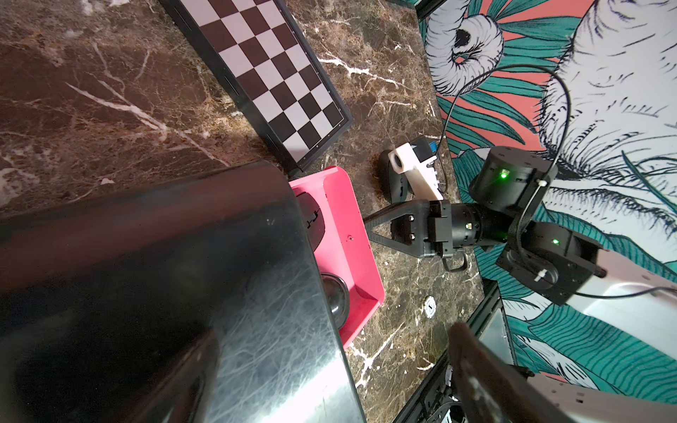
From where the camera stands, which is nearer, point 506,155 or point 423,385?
point 506,155

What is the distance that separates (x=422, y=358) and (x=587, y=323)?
0.431 m

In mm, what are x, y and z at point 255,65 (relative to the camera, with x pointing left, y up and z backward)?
(91, 154, -280)

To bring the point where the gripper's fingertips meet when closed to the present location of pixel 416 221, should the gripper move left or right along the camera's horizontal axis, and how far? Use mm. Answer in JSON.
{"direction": "right", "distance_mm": 98}

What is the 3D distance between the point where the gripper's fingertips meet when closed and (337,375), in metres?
0.051

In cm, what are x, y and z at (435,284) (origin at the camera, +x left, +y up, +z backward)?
(-22.2, -15.8, -50.8)

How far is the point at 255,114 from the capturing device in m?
0.284

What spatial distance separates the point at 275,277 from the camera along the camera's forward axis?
0.115 metres

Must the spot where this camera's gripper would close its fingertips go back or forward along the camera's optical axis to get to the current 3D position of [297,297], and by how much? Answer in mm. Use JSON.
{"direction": "forward", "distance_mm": 26}

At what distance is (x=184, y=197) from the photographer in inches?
4.16

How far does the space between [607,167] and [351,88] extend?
51.3 cm

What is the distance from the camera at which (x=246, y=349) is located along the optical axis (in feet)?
0.344

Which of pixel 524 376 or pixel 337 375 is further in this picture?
pixel 524 376

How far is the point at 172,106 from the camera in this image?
25.9cm

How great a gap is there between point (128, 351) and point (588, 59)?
715mm

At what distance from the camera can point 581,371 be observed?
0.586 metres

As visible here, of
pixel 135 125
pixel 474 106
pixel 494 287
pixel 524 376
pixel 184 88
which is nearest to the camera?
pixel 135 125

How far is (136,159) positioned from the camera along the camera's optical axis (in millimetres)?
237

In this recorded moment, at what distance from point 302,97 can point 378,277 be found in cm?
24.6

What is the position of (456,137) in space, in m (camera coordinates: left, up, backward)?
(-0.344, 0.176, -0.657)

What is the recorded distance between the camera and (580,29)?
0.435 metres

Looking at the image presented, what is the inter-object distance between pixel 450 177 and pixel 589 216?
0.278m

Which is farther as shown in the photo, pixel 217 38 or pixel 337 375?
pixel 217 38

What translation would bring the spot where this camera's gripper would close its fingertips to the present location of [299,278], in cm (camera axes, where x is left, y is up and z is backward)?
(1.7, 1.5, -2.7)

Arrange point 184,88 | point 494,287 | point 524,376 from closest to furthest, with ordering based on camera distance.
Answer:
point 184,88 → point 524,376 → point 494,287

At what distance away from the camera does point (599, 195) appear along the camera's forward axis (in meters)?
0.473

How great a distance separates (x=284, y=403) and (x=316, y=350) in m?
0.025
